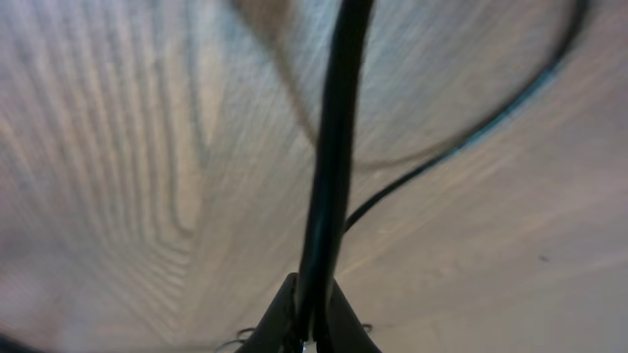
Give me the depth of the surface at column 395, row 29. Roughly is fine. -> 11 centimetres
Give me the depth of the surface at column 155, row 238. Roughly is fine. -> 22 centimetres
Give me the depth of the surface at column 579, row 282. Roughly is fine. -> 47 centimetres
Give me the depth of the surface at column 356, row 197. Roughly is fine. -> 20 centimetres
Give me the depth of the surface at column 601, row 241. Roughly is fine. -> 33 centimetres
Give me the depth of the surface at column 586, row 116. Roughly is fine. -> 16 centimetres
